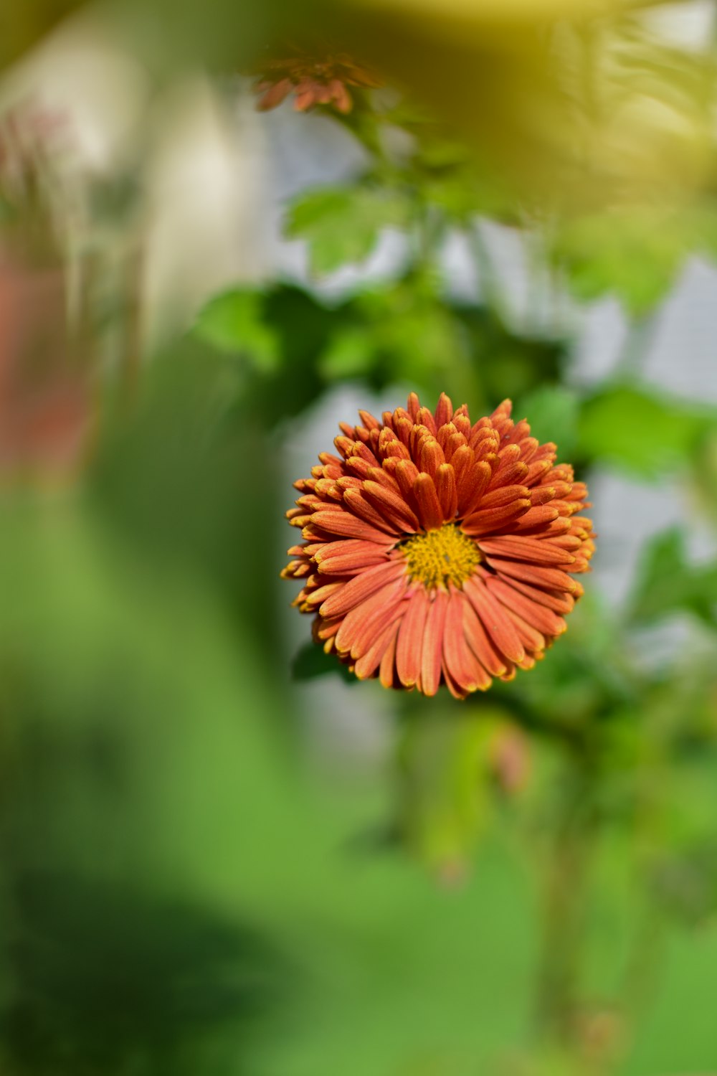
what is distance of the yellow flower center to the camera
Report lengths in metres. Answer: 0.265 m
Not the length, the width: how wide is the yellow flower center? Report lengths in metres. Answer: 0.014 m
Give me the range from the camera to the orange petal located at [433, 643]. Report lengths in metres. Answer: 0.257 m
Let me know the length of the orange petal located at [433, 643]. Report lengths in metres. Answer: 0.019 m
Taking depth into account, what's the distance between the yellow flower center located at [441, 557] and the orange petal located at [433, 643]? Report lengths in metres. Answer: 0.018 m
